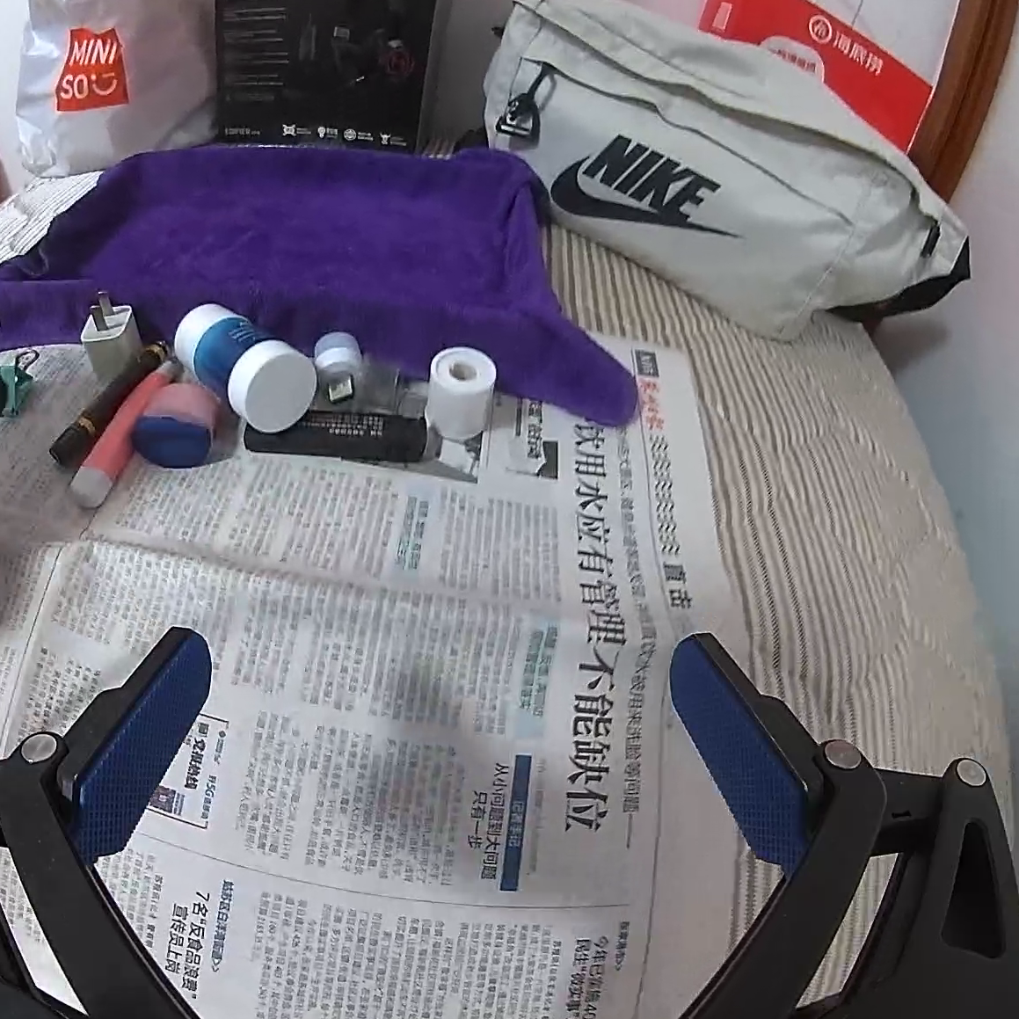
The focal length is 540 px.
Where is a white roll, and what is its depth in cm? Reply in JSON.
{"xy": [462, 390], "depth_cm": 22.7}
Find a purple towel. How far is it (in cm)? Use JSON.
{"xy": [299, 250], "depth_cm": 32.2}
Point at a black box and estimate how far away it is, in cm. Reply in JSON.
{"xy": [334, 38], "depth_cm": 35.7}
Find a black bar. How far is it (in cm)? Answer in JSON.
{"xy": [334, 440], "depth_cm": 22.7}
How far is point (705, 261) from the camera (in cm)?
33.2
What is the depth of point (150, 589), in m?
0.178
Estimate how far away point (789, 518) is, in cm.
24.8
